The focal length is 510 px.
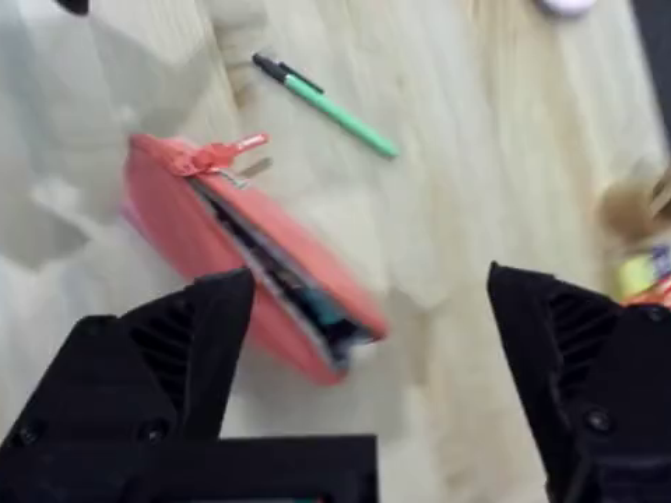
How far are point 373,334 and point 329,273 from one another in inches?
2.35

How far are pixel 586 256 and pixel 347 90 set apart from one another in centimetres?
28.0

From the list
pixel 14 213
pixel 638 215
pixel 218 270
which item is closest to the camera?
pixel 218 270

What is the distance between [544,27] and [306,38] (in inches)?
9.14

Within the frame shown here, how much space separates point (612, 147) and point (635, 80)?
2.96 inches

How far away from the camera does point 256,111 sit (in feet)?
1.427

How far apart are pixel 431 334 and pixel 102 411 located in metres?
0.368

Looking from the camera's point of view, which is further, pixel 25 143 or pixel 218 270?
pixel 25 143

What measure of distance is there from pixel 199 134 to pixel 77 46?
11.4 cm

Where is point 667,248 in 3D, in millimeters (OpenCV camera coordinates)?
(321, -3, 475)

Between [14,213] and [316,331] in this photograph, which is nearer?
[316,331]

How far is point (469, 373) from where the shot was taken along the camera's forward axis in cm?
46.3

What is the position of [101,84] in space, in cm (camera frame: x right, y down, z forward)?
(-18.5, -13.3, 41.6)

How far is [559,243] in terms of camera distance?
48.2cm

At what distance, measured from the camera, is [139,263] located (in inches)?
16.35

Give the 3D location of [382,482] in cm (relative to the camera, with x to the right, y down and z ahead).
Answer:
(4.1, 20.0, 44.4)

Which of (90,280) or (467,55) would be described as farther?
(467,55)

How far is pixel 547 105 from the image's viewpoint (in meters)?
0.480

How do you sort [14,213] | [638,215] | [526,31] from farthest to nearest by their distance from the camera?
[526,31], [638,215], [14,213]

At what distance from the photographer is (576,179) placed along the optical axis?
1.591 ft

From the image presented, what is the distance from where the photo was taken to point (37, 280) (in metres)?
0.403

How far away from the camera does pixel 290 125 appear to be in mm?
439

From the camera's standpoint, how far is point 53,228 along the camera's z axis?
0.406 m
